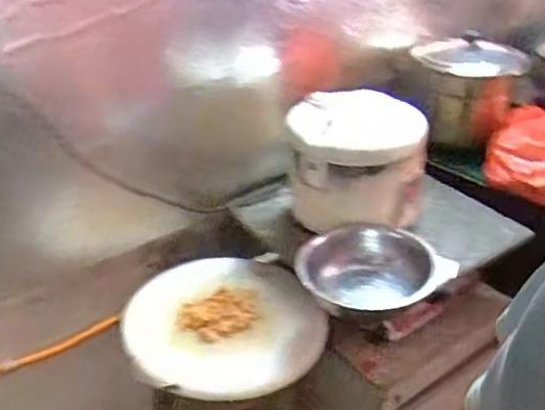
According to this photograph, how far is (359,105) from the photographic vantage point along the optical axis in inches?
50.14

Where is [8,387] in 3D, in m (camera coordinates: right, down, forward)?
(-0.532, 0.370, 1.281)

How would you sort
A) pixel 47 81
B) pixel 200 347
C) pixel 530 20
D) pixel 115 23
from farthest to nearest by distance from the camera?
pixel 530 20
pixel 47 81
pixel 115 23
pixel 200 347

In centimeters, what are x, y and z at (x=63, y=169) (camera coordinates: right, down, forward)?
(-38.2, -6.5, 117.0)

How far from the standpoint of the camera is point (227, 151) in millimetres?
1683

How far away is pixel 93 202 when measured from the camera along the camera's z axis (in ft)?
4.117

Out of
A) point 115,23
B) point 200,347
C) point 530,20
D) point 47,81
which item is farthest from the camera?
point 530,20

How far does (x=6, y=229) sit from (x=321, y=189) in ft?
1.980

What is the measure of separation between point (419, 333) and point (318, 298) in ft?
1.091

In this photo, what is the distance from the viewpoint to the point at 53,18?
4.157ft

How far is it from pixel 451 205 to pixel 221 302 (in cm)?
55.5

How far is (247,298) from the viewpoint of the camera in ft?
4.138

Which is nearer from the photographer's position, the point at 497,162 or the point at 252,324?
the point at 252,324

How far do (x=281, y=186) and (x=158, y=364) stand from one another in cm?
59.1

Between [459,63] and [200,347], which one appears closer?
[200,347]

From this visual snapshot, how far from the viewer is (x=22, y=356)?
50.62 inches

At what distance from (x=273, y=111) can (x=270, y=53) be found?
143 mm

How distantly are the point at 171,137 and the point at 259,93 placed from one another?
0.266 m

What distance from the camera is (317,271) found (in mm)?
1150

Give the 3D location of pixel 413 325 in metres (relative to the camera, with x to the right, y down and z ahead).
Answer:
(0.291, 0.248, 1.262)

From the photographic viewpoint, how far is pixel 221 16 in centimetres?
134.4

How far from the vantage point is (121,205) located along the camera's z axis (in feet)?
4.207

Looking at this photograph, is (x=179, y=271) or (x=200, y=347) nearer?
(x=200, y=347)
